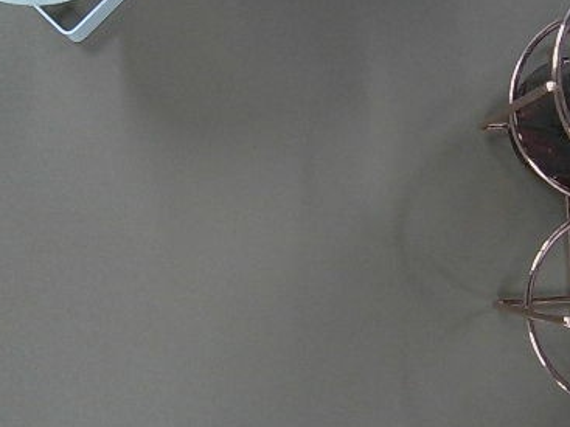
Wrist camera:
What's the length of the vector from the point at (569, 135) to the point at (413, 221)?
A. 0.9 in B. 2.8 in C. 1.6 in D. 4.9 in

D

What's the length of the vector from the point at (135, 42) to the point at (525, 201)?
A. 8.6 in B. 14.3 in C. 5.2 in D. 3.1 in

A

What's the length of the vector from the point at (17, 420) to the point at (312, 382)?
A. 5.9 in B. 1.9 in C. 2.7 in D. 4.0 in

A

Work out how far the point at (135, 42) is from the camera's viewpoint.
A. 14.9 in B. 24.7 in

A

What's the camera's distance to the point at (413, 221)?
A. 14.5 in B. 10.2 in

A

